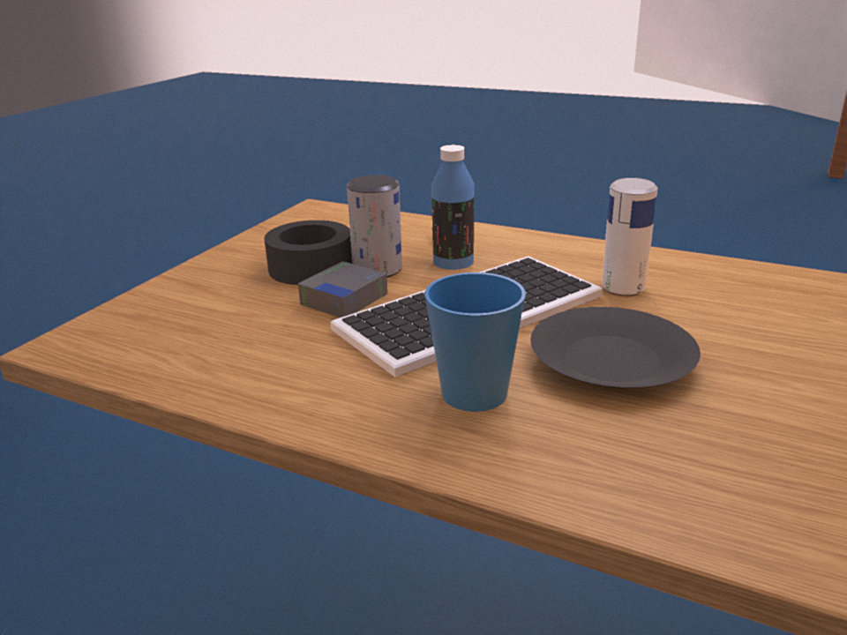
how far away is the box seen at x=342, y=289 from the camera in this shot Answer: 0.871 m.
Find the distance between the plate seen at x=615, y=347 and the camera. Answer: 0.783 m.
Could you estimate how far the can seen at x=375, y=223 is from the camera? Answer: 0.928 m.
